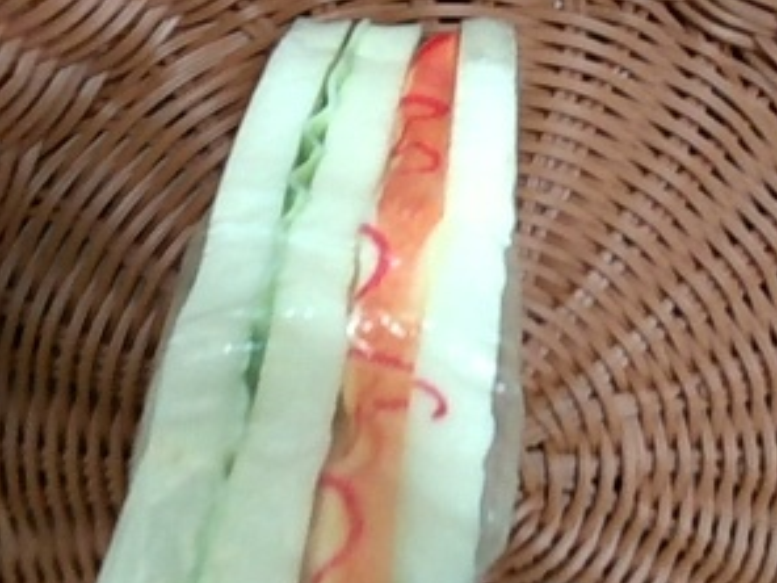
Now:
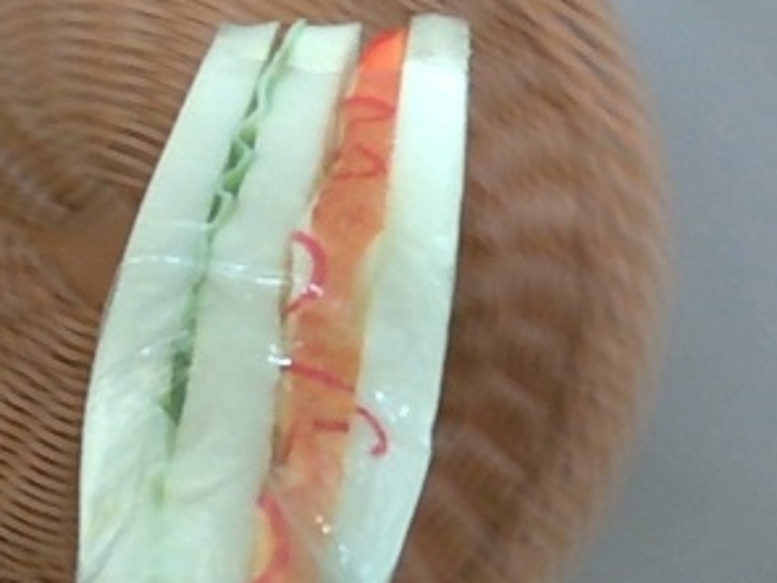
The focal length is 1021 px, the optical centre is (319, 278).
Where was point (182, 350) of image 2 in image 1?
moved
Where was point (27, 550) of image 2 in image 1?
out of view
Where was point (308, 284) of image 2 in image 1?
moved
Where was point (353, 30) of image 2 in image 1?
moved
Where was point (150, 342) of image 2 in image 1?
moved
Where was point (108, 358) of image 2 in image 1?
moved
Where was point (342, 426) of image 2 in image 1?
moved
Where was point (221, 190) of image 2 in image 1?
moved
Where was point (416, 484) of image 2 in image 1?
moved
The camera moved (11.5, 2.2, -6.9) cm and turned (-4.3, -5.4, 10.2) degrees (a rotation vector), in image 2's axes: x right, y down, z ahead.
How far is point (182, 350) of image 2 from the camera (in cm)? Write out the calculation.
Match in image 1: it moved, so can't triangulate
Estimated depth ≈ 13.8 cm
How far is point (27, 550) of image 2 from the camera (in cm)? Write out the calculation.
Match in image 1: out of view, so can't triangulate
Estimated depth ≈ 32.0 cm
